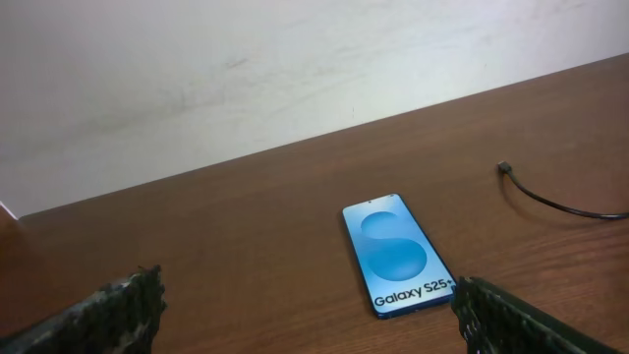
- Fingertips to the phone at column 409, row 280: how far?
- Around 22.5 cm
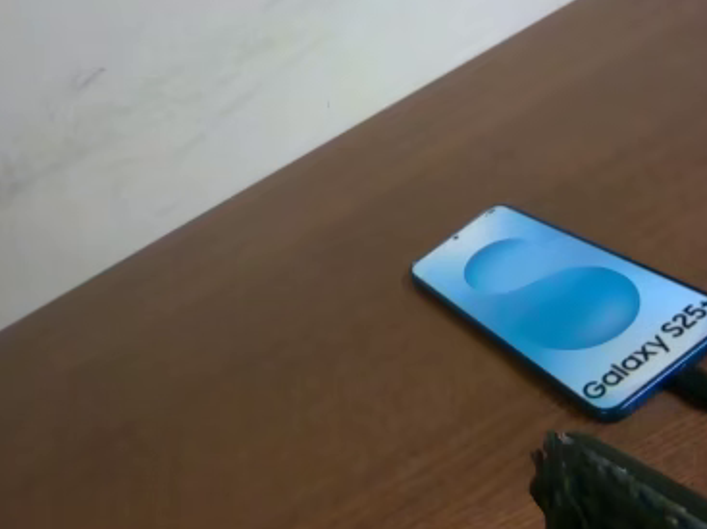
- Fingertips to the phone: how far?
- Around 25.4 cm
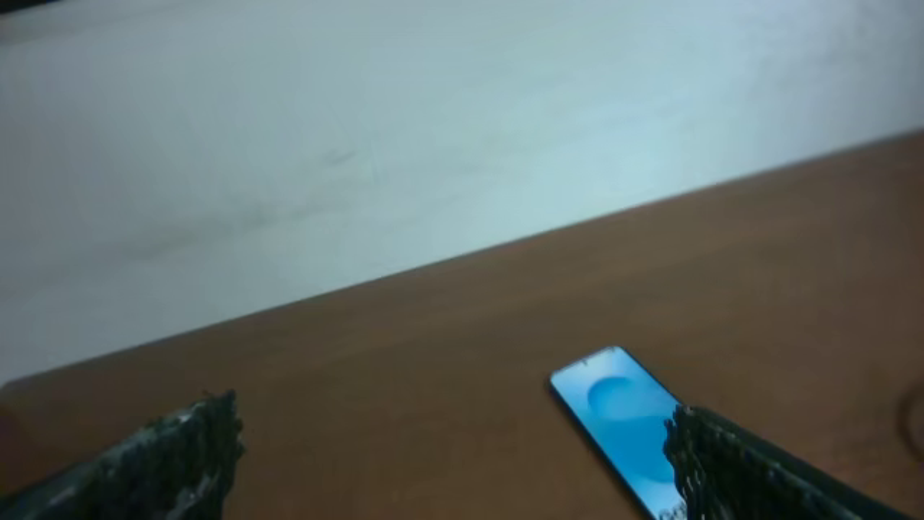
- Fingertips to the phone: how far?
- Around 32.3 cm
